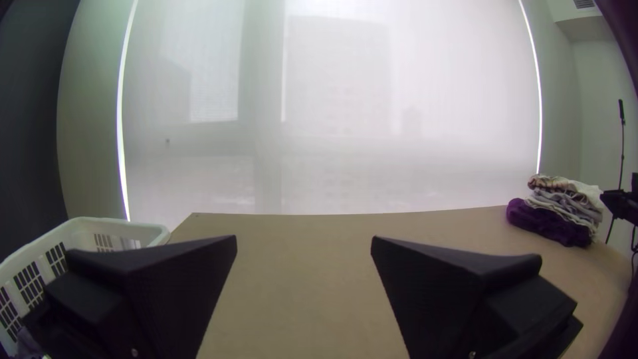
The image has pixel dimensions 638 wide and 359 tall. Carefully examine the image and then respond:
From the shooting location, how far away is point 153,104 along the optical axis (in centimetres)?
59.0

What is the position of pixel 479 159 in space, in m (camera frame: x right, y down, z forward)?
(0.671, -0.094, 0.681)

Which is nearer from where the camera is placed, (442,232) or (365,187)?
(442,232)

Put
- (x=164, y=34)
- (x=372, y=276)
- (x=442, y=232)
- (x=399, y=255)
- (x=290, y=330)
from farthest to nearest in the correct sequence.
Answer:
(x=164, y=34), (x=442, y=232), (x=372, y=276), (x=290, y=330), (x=399, y=255)

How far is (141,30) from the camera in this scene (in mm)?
517

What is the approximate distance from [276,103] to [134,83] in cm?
51.3

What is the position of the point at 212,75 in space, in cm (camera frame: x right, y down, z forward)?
(-26.6, -31.8, 58.3)

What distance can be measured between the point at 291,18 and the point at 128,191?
0.798m

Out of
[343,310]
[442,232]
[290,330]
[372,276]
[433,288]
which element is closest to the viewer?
[433,288]

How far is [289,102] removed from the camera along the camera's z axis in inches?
24.22

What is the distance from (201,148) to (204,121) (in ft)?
0.263

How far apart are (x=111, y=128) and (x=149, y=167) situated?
248 mm

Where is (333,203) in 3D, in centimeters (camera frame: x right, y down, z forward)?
(9.2, 5.8, 69.2)

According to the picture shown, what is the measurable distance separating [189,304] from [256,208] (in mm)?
632

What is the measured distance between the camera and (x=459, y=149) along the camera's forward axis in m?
0.669

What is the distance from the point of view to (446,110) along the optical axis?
635mm

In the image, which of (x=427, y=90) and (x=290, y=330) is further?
(x=427, y=90)

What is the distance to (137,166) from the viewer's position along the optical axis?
0.638m

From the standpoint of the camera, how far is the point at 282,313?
0.760 feet

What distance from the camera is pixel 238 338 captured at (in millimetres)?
188

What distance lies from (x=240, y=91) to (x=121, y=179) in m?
0.561

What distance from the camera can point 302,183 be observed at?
0.673 metres

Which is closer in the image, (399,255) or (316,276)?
(399,255)
